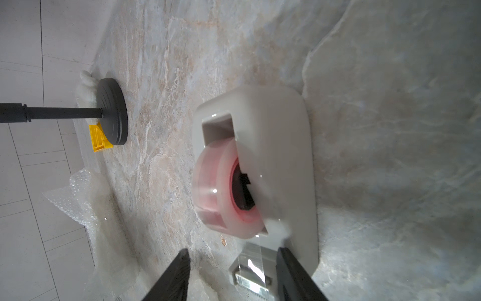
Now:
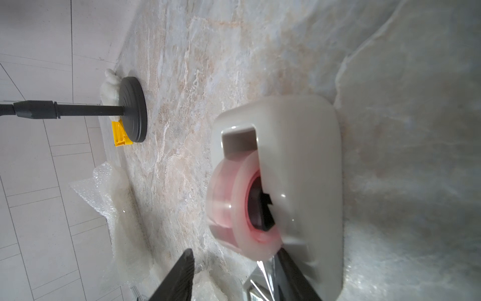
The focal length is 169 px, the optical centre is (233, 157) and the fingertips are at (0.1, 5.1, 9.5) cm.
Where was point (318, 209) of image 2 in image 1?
[292, 188]
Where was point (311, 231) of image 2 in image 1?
[288, 209]
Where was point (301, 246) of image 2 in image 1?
[279, 222]
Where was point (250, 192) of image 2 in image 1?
[233, 177]
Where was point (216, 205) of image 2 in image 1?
[202, 192]
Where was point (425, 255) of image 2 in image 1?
[382, 220]
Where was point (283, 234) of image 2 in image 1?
[263, 212]
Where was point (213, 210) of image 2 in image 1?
[200, 196]
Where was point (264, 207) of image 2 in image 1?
[244, 187]
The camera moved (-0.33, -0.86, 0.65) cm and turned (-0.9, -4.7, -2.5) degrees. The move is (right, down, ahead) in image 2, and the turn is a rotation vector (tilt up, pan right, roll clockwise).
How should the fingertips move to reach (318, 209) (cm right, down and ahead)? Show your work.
Same point in image 1: (292, 188)
Lens distortion: small
Without the rotation = (292, 188) rotated by (0.9, 4.7, 2.5) degrees = (306, 189)
Disparity in y = 189 - 209 = -20 px
Pixels from centre = 189 - 157 = 32 px
Depth = (focal length · move down - pixels from centre · move ahead) / disparity = (169 · (-0.86) - 32 · 0.65) / (-20) = (-145.34 - 20.8) / (-20) = -166.14 / (-20) = 8.3 cm
Right of the camera ≈ 4.2 cm
Down from the camera ≈ 2.4 cm
From the fingertips = (right, down, depth) - fingertips = (4.2, 2.4, 8.3) - (0.1, 5.1, 9.5) = (4.1, -2.7, -1.2) cm
Between the fingers? no
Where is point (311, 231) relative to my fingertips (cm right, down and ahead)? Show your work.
Same point in image 1: (288, 209)
Lens distortion: small
Without the rotation = (288, 209) rotated by (0.9, 4.7, 2.5) degrees = (301, 210)
Disparity in y = 210 - 231 = -21 px
Pixels from centre = 210 - 157 = 53 px
Depth = (focal length · move down - pixels from centre · move ahead) / disparity = (169 · (-0.86) - 53 · 0.65) / (-21) = (-145.34 - 34.45) / (-21) = -179.79 / (-21) = 8.6 cm
Right of the camera ≈ 4.0 cm
Down from the camera ≈ 3.5 cm
From the fingertips = (right, down, depth) - fingertips = (4.0, 3.5, 8.6) - (0.1, 5.1, 9.5) = (3.9, -1.6, -0.9) cm
Between the fingers? no
